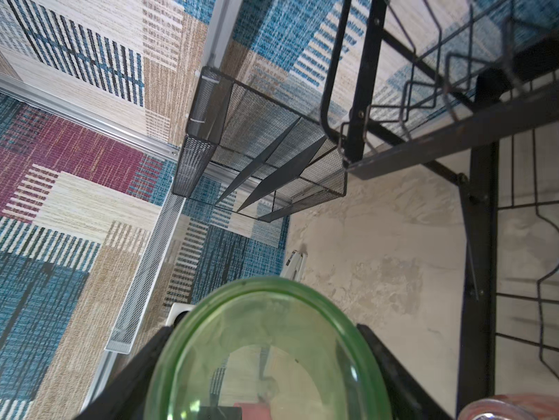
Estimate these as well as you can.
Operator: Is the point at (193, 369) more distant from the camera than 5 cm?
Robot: Yep
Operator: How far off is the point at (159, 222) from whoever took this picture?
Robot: Approx. 60.9 cm
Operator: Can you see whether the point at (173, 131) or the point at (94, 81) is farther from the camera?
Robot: The point at (173, 131)
